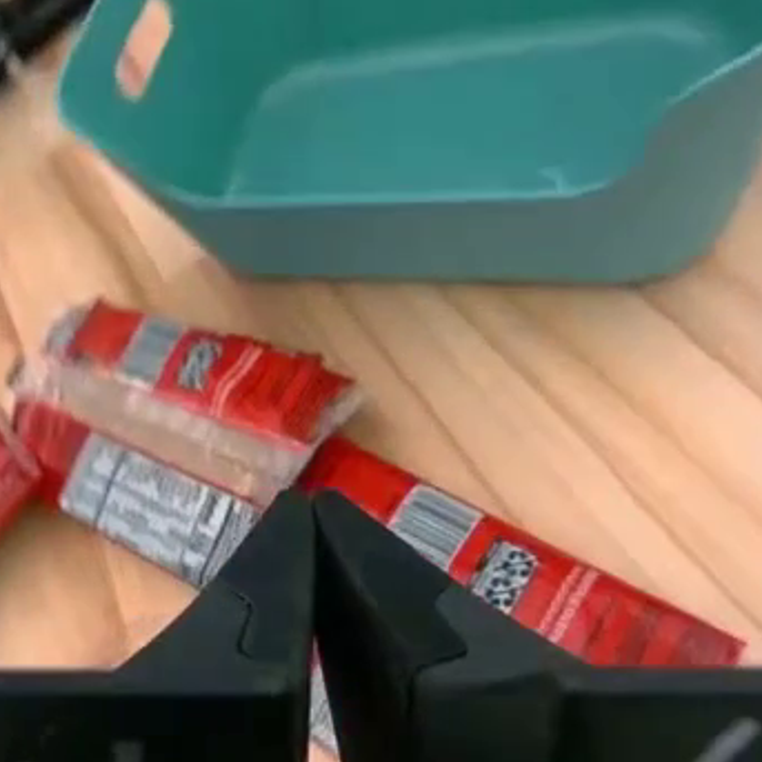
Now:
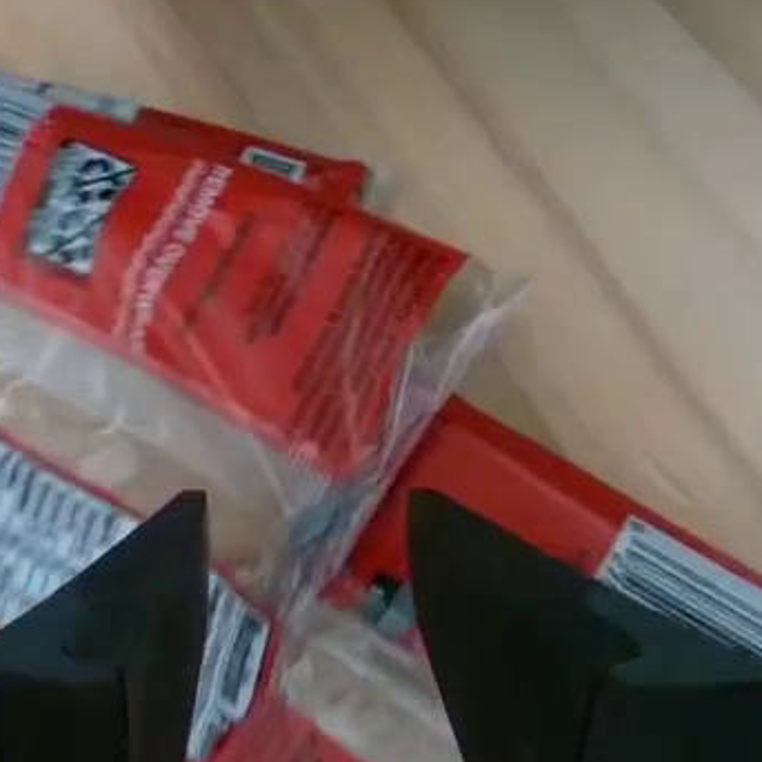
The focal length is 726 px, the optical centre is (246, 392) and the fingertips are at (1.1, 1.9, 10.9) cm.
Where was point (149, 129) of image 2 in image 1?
[231, 339]
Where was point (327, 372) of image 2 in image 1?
[293, 418]
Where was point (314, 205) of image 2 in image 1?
[293, 362]
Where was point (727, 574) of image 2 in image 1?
[455, 501]
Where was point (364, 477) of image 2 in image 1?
[303, 452]
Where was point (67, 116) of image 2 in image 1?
[198, 332]
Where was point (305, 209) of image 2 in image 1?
[290, 363]
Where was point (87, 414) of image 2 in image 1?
[194, 443]
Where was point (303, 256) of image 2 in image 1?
[287, 380]
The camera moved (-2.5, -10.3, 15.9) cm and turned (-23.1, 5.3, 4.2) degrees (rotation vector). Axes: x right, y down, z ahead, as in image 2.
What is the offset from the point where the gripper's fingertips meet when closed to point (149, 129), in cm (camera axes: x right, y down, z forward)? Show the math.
Same point in image 1: (231, 339)
Lens distortion: small
With the camera's turn undone = (231, 339) rotated by (23.1, -5.3, -4.2) degrees = (140, 20)
Disparity in y = 20 - 129 = -109 px
Pixels from centre = 20 - 392 = -372 px
Depth = (focal length * move down - pixels from centre * move ahead) / disparity = (726 * (-10.3) - (-372) * 15.9) / (-109) = (-7477.8 - (-5914.8)) / (-109) = -1563 / (-109) = 14.3 cm
Right of the camera = (x - centre x) * depth / focal length = (149 - 246) * 14.3 / 726 = -1.9 cm
Down from the camera = (y - centre y) * depth / focal length = (129 - 392) * 14.3 / 726 = -5.2 cm
Offset = (right, down, depth) - fingertips = (-1.9, -5.2, 14.3) - (1.1, 1.9, 10.9) = (-3.0, -7.1, 3.4) cm
Between the fingers? no
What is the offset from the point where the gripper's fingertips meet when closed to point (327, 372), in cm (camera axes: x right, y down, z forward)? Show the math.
Same point in image 1: (293, 418)
Lens distortion: small
With the camera's turn undone = (293, 418) rotated by (23.1, -5.3, -4.2) degrees = (216, 112)
Disparity in y = 112 - 372 = -260 px
Pixels from centre = 112 - 392 = -280 px
Depth = (focal length * move down - pixels from centre * move ahead) / disparity = (726 * (-10.3) - (-280) * 15.9) / (-260) = (-7477.8 - (-4452)) / (-260) = -3025.8 / (-260) = 11.6 cm
Right of the camera = (x - centre x) * depth / focal length = (327 - 246) * 11.6 / 726 = 1.3 cm
Down from the camera = (y - centre y) * depth / focal length = (372 - 392) * 11.6 / 726 = -0.3 cm
Offset = (right, down, depth) - fingertips = (1.3, -0.3, 11.6) - (1.1, 1.9, 10.9) = (0.2, -2.2, 0.7) cm
Between the fingers? no
